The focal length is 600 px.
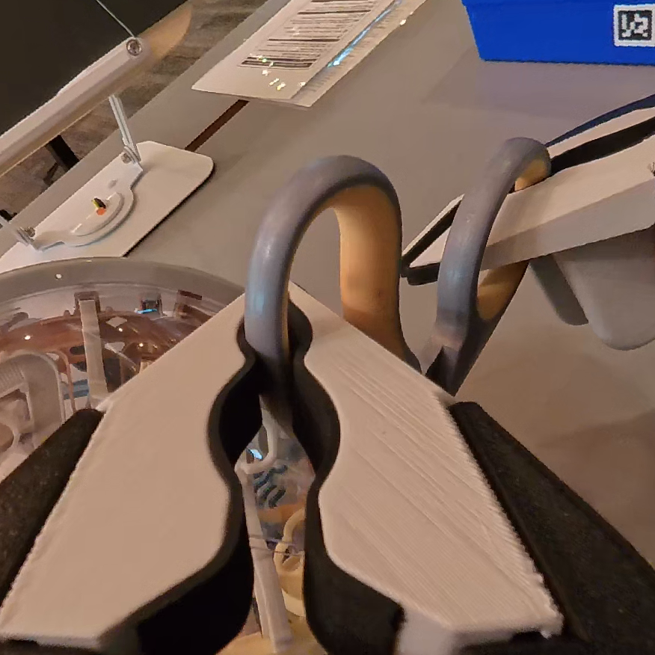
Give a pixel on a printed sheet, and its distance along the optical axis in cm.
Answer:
(330, 29), 69.7 cm

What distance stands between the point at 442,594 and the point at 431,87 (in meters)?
0.54

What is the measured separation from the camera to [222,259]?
1.604ft

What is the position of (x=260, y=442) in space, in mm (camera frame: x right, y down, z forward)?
(-19, 31, 159)

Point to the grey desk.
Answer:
(576, 472)

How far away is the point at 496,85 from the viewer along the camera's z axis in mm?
511

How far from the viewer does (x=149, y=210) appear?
0.57 m

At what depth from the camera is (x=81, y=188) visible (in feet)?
2.15

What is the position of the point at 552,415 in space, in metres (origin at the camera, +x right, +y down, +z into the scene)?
(0.111, 0.044, 0.309)

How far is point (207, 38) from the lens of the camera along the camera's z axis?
2.89m

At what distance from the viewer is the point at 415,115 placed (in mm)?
525

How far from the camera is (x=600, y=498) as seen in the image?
276 mm

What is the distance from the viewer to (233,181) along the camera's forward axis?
1.847ft
